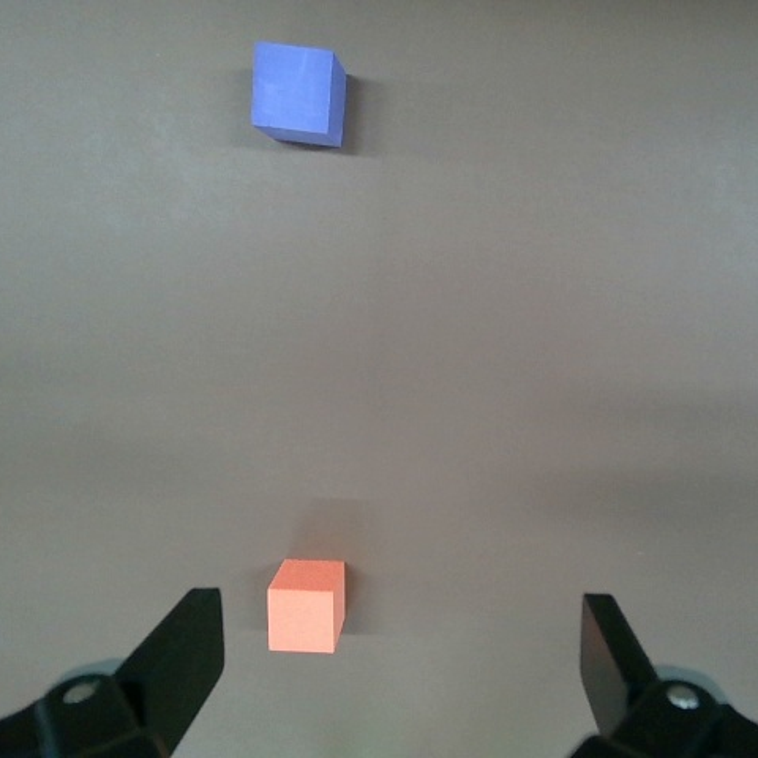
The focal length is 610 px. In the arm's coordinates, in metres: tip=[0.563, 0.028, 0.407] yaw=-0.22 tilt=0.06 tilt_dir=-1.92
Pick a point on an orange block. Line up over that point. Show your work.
Orange block: pixel (307, 605)
Spot straight below the gripper: (435, 367)
Offset right in the image: about -0.118 m
Offset up in the image: about -0.210 m
Image right, in the arm's axes = (cos(yaw), sin(yaw)) = (cos(-0.22), sin(-0.22)) = (0.976, -0.218)
Image up, in the arm's axes = (-sin(yaw), cos(yaw)) = (0.218, 0.976)
Move = offset right * image right + offset up * image up = -0.118 * (0.976, -0.218) + (-0.210) * (0.218, 0.976) = (-0.161, -0.179) m
Goal = tip + move = (0.563, 0.028) + (-0.161, -0.179) = (0.402, -0.151) m
Length of the move = sqrt((-0.161)^2 + (-0.179)^2) = 0.241 m
Lined up to begin with (within 0.02 m)? 0.241 >= 0.02, so no
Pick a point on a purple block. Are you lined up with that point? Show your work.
Purple block: pixel (297, 93)
Spot straight below the gripper: (435, 367)
Offset right in the image: about -0.100 m
Offset up in the image: about 0.221 m
Image right, in the arm's axes = (cos(yaw), sin(yaw)) = (cos(-0.22), sin(-0.22)) = (0.976, -0.218)
Image up, in the arm's axes = (-sin(yaw), cos(yaw)) = (0.218, 0.976)
Move = offset right * image right + offset up * image up = -0.100 * (0.976, -0.218) + 0.221 * (0.218, 0.976) = (-0.049, 0.237) m
Goal = tip + move = (0.563, 0.028) + (-0.049, 0.237) = (0.514, 0.265) m
Length of the move = sqrt((-0.049)^2 + 0.237^2) = 0.242 m
Lined up (within 0.02 m)? 0.242 >= 0.02, so no
